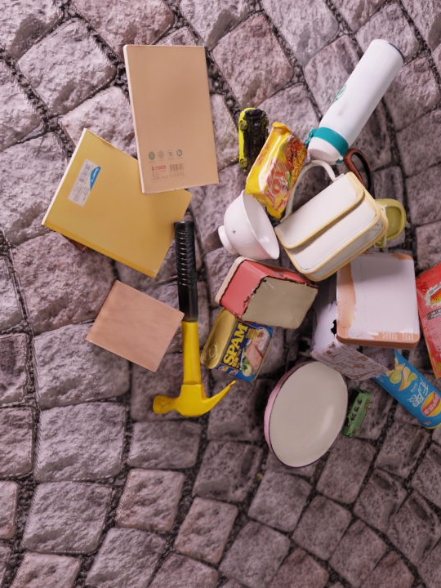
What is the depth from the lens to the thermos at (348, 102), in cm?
125.4
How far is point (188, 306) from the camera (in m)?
1.129
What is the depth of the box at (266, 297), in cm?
117.3
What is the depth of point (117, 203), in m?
1.073
